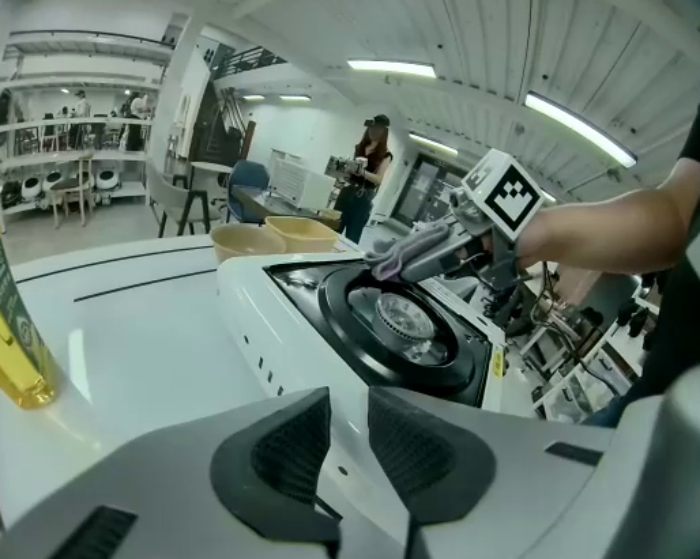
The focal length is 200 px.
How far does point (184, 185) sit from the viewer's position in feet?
4.356

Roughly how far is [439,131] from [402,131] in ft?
2.970

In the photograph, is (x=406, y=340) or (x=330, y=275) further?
(x=330, y=275)

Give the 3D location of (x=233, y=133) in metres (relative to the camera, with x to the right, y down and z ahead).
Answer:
(-1.689, -2.158, 2.436)

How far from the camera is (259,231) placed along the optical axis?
35.6 cm

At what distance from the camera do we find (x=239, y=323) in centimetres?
14.2

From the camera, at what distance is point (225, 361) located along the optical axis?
0.597ft

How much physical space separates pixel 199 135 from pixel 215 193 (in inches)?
37.67

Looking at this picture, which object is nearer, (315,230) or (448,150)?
(315,230)

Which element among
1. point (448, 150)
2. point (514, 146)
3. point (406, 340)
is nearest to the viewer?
point (406, 340)

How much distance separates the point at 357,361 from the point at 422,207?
591.2 cm

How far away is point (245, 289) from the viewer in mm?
148

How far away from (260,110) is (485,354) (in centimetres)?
798.2

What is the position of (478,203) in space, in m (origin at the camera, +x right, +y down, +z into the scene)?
(0.133, -0.080, 0.188)

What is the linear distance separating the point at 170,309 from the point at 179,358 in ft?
0.241

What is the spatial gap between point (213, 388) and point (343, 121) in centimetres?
583.6

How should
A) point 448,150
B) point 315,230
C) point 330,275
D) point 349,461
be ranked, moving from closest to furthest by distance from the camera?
point 349,461
point 330,275
point 315,230
point 448,150

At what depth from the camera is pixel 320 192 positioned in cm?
141.9

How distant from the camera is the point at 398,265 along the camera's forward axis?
0.260 metres

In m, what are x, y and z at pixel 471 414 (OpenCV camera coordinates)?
(0.047, 0.052, 0.063)

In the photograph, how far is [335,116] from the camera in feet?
14.569

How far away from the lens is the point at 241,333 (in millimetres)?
141

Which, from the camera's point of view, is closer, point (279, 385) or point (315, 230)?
point (279, 385)
